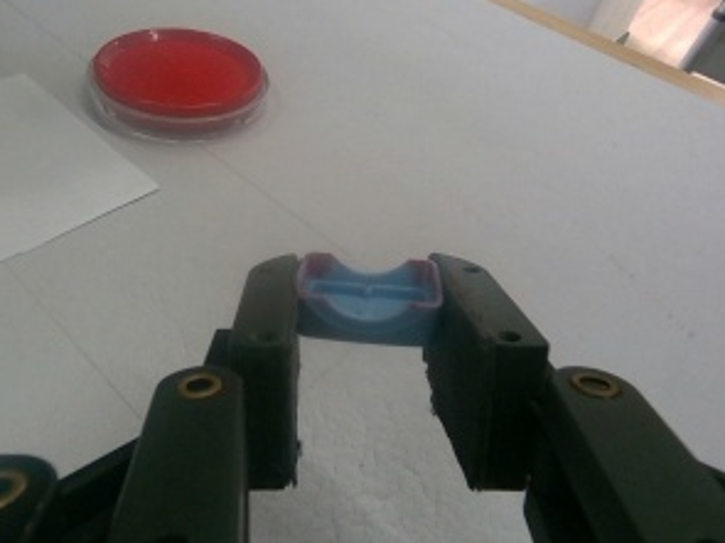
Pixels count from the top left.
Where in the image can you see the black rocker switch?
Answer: No black rocker switch in this image.
